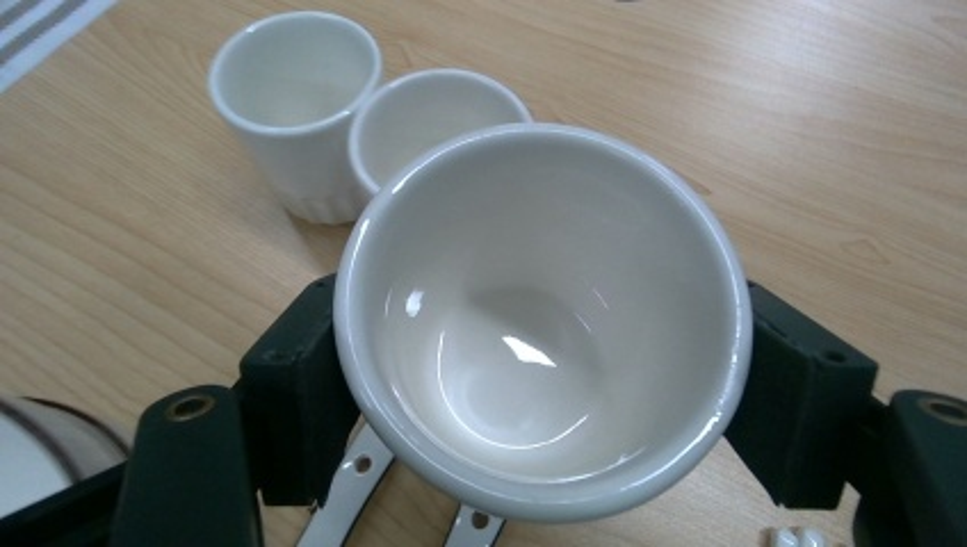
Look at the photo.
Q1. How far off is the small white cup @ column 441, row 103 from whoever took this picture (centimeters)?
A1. The camera is 18.7 cm from the small white cup @ column 441, row 103.

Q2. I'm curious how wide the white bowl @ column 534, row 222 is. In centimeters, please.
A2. Probably around 5.4 cm.

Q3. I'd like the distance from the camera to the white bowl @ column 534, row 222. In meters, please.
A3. It's 0.087 m away.

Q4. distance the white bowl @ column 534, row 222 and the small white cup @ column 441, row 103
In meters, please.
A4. I'd say 0.116 m.

